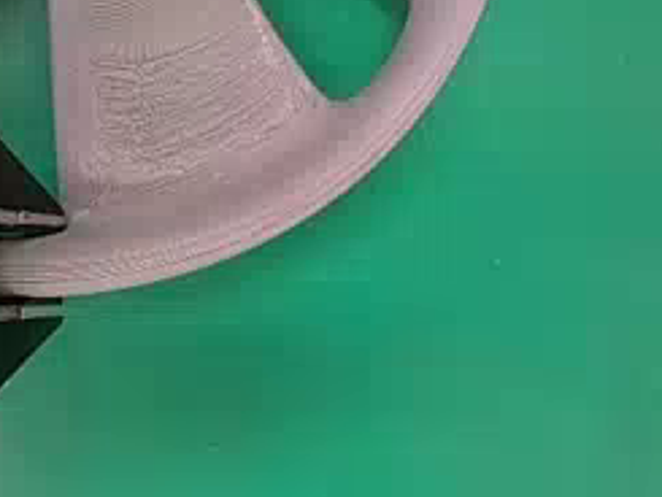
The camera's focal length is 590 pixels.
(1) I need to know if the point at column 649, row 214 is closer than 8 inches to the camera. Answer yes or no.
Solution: no
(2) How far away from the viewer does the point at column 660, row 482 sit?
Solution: 15.9 inches
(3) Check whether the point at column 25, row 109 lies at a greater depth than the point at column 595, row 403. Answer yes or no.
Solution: no
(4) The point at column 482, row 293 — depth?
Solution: 11.9 inches
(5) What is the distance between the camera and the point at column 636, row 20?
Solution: 12.5 inches
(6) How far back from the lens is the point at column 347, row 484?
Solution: 11.4 inches
